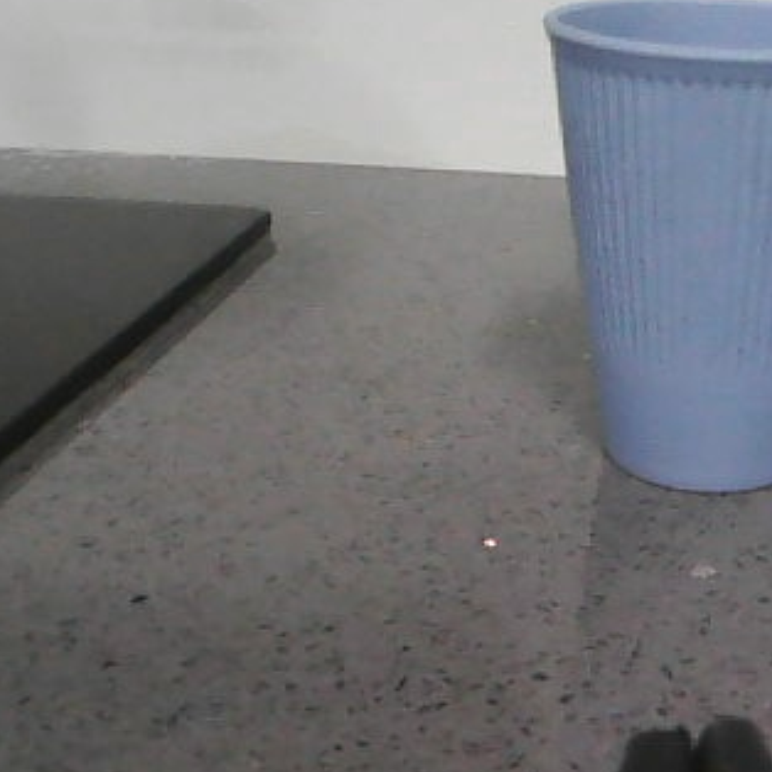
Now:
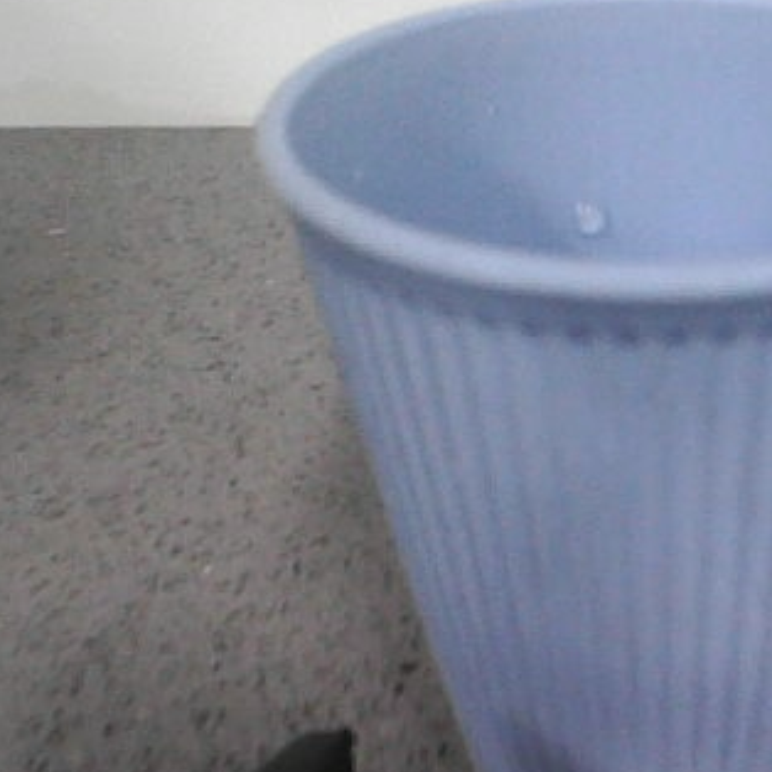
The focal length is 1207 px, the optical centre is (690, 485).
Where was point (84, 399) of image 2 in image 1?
[349, 287]
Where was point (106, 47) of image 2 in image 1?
[351, 107]
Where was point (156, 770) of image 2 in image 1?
[417, 427]
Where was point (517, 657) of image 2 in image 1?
[640, 284]
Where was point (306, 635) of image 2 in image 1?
[497, 386]
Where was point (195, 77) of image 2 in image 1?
[408, 130]
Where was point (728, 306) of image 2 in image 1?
[748, 67]
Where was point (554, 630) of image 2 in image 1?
[661, 259]
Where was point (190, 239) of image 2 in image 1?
[406, 220]
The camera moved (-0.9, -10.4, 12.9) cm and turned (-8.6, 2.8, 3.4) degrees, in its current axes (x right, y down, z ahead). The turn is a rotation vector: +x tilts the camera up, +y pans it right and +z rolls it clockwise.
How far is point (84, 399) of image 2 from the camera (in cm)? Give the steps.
In image 1: (349, 287)
Lens distortion: small
Corrected for the turn = (349, 287) rotated by (8.6, -2.8, -3.4) degrees = (253, 114)
Parallax in y = 114 − 399 = -285 px
Pixels from centre = 114 − 485 = -371 px
Depth = (focal length × move down − pixels from centre × move ahead) ÷ parallax = (1207 × (-10.4) − (-371) × 12.9) ÷ (-285) = (-12552.8 − (-4785.9)) ÷ (-285) = -7766.9 ÷ (-285) = 27.3 cm
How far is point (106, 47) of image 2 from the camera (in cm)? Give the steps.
In image 1: (351, 107)
Lens distortion: small
Corrected for the turn = (351, 107) rotated by (8.6, -2.8, -3.4) degrees = (234, -87)
Parallax in y = -87 − 47 = -134 px
Pixels from centre = -87 − 485 = -572 px
Depth = (focal length × move down − pixels from centre × move ahead) ÷ parallax = (1207 × (-10.4) − (-572) × 12.9) ÷ (-134) = (-12552.8 − (-7378.8)) ÷ (-134) = -5174 ÷ (-134) = 38.6 cm
